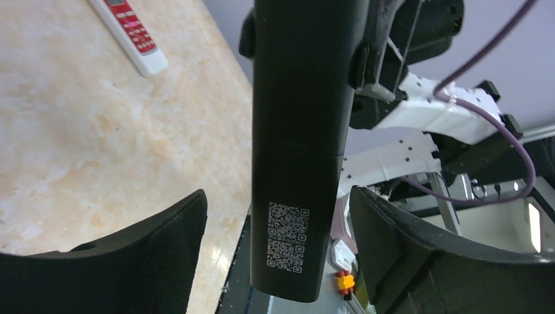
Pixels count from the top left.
Operator: Find the distance between pixel (x=175, y=87) and pixel (x=405, y=23). Give it in inches. Digits only.
Robot: 15.3
Operator: Find the distance between pixel (x=119, y=17) and pixel (x=34, y=160). Give it in inches. Digits only.
Robot: 8.7
Operator: Find the distance between pixel (x=329, y=159) and pixel (x=355, y=53). Give it in inches. Digits only.
Robot: 1.6
Operator: For this image, determine the depth of pixel (x=119, y=17). Give it in inches. Digits only.
Robot: 14.5
Operator: What's the distance from my viewpoint to pixel (x=405, y=23), in inches? Digits only.
Robot: 6.2
Operator: am i right that pixel (x=146, y=211) is further from camera than pixel (x=355, y=53)
Reply YES or NO.
Robot: YES
Operator: Does pixel (x=34, y=160) appear deeper in the image than pixel (x=329, y=159)? Reply YES or NO.
Robot: YES
Operator: So how far away from us is pixel (x=175, y=87) in this picture, in inches? Digits only.
Robot: 18.0
